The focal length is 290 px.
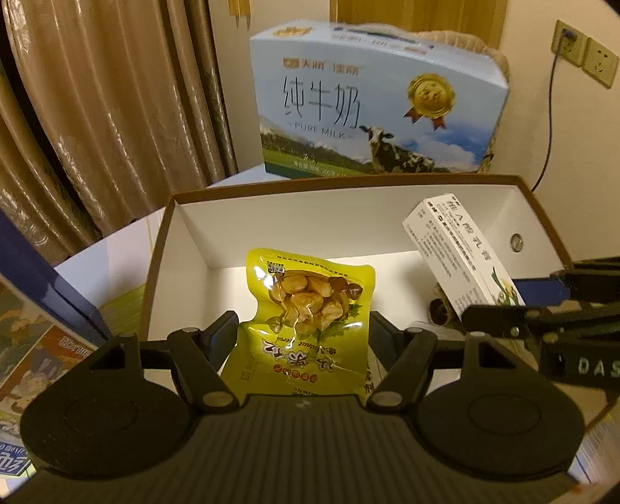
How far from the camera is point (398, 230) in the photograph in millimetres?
288

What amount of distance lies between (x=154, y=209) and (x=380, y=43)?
53.60 inches

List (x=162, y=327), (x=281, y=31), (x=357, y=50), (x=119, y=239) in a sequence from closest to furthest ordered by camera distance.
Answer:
(x=162, y=327) → (x=357, y=50) → (x=281, y=31) → (x=119, y=239)

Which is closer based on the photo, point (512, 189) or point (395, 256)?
point (512, 189)

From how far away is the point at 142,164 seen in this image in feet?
3.728

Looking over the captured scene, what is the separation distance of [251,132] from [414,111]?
2.729 ft

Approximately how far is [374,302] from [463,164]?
0.177 m

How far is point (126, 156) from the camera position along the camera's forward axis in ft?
3.393

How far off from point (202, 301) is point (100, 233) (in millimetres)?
1349

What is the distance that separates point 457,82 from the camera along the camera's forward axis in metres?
0.207

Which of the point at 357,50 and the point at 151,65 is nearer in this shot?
the point at 357,50

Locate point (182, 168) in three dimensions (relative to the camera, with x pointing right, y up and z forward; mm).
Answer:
(-571, 369, 1251)

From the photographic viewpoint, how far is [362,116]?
11.18 inches

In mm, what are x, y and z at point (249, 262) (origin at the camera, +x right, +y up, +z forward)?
(-31, -9, 166)

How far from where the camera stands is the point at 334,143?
326 millimetres

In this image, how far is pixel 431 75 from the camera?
0.216 meters

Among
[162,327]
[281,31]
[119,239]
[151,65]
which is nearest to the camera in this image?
[162,327]

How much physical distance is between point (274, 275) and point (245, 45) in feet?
2.457

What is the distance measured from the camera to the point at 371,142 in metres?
0.304

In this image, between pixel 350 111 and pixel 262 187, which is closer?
pixel 262 187

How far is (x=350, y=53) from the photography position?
0.234 metres

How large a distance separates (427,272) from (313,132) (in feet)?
0.696

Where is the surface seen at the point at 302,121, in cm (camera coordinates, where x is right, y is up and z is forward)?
(-0.1, 14.8, 32.1)
